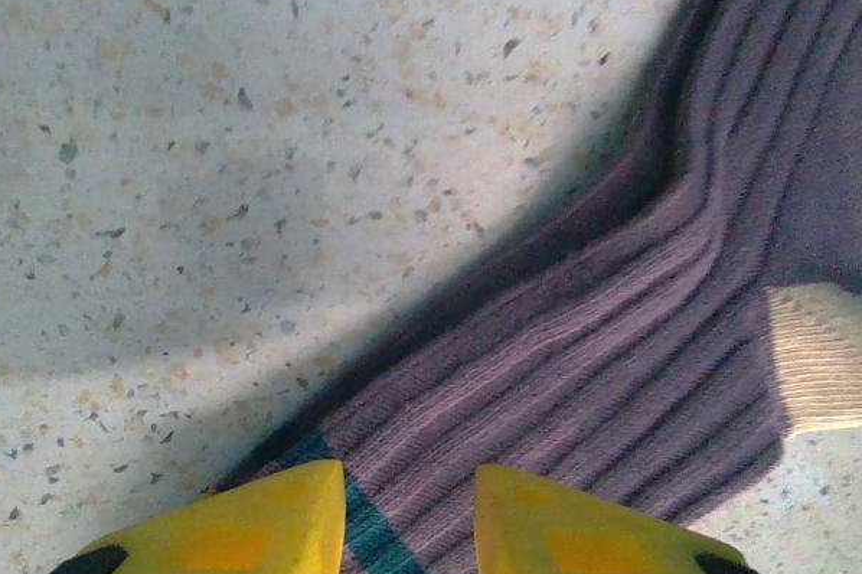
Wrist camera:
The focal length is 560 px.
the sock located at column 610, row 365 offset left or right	right by 4.5 cm
